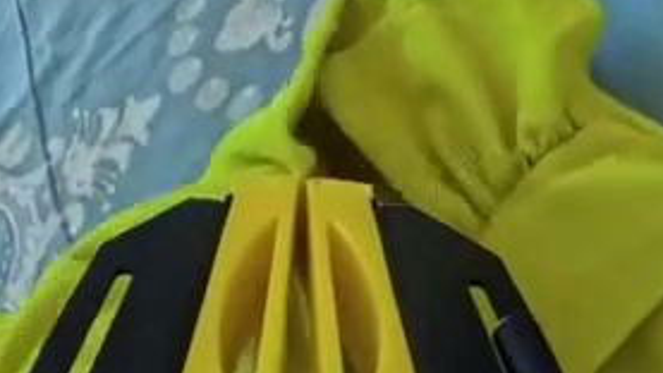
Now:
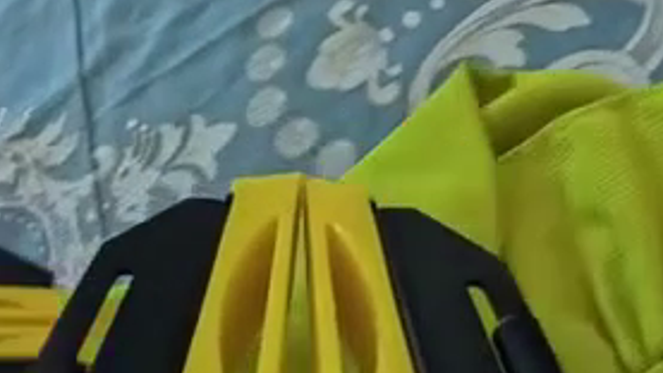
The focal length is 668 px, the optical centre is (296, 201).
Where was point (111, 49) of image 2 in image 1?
[56, 59]
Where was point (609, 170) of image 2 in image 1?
[436, 50]
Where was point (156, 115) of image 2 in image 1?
[96, 103]
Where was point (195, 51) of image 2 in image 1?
[124, 45]
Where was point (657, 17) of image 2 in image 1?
out of view
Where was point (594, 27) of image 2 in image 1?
out of view
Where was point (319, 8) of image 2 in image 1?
out of view
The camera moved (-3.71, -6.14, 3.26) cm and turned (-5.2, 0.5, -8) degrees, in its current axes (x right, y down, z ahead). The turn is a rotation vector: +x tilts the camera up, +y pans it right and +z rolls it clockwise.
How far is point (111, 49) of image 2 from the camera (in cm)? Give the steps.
In image 1: (56, 59)
Lens distortion: too large to triangulate
Depth ≈ 36.4 cm
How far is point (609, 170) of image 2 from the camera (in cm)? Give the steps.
In image 1: (436, 50)
Lens distortion: too large to triangulate
Depth ≈ 20.1 cm
